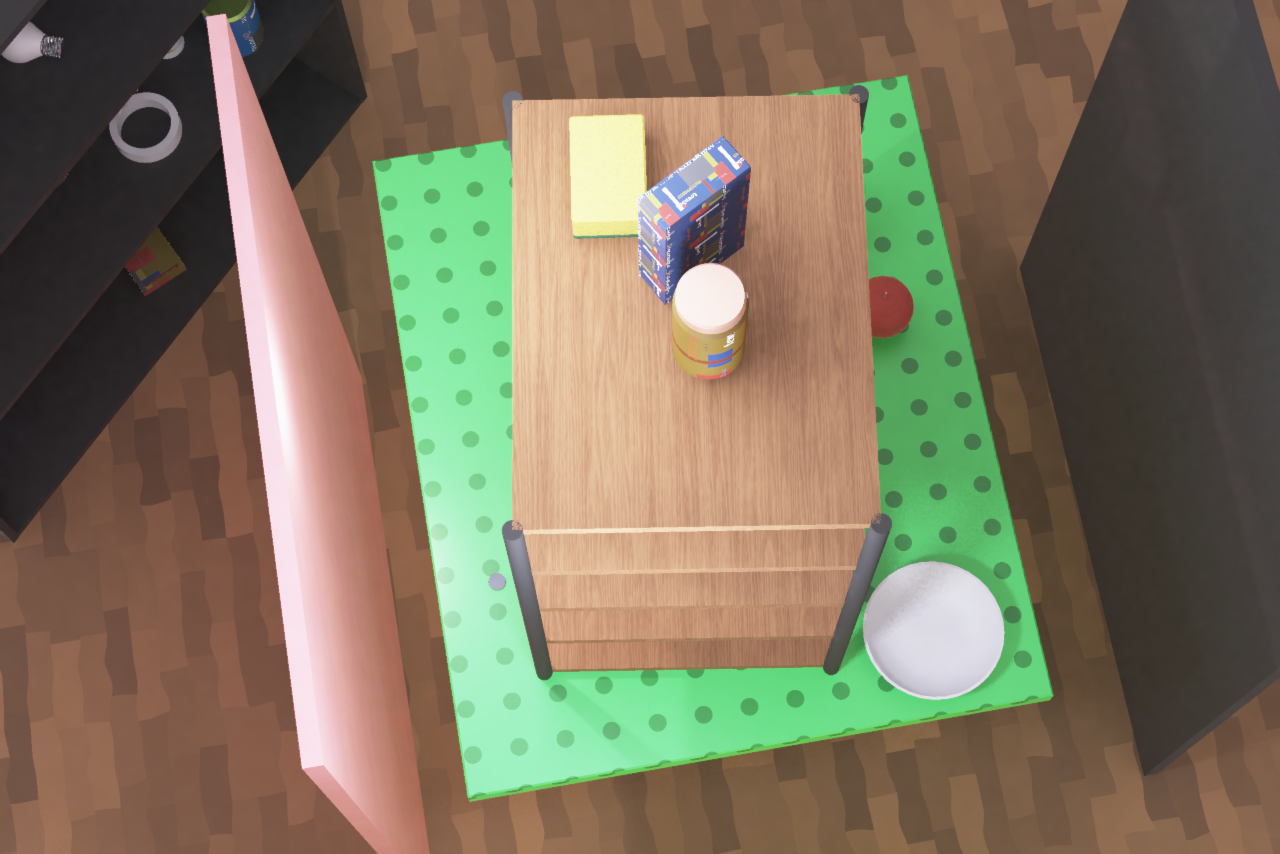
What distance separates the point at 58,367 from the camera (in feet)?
11.160

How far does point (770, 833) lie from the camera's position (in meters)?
3.189

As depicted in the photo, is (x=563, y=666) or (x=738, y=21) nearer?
(x=563, y=666)

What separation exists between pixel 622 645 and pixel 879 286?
19.83 inches

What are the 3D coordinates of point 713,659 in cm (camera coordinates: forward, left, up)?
(248.7, -8.1, -25.7)

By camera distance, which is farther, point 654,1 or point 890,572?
point 654,1

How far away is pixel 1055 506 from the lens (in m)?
3.336

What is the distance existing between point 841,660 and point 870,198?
580mm

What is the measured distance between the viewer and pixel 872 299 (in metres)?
2.565

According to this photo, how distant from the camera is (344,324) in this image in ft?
11.267

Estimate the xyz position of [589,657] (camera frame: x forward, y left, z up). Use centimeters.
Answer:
(248.8, 5.6, -25.5)

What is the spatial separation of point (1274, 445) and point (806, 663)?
556 mm

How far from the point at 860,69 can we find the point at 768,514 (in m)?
1.759

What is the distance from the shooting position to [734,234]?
197.4cm

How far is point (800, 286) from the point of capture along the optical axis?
6.587 feet

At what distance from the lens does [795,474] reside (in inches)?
76.89

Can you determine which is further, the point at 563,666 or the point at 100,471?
the point at 100,471
